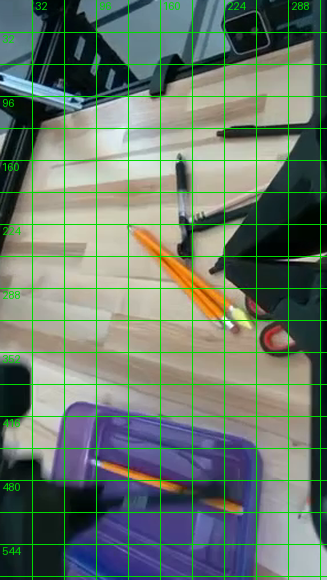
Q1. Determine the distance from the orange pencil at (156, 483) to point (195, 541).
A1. My estimate is 5.9 cm.

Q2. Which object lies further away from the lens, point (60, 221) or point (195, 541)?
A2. Point (60, 221) is further.

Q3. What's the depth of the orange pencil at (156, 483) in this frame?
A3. The orange pencil at (156, 483) sits about 34.9 cm away.

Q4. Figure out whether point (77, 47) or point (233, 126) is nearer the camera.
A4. Point (233, 126) sits closer.

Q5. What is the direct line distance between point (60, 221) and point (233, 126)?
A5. That's roughly 29.1 cm.

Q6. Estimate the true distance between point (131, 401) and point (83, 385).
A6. Around 7.8 cm, point to point.

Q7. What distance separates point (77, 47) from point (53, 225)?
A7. approx 39.6 cm

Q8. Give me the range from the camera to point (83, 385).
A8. Its depth is about 44.6 cm.

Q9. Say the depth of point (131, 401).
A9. The camera is 39.8 cm from point (131, 401).

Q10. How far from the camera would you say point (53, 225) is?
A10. Around 57.3 cm.

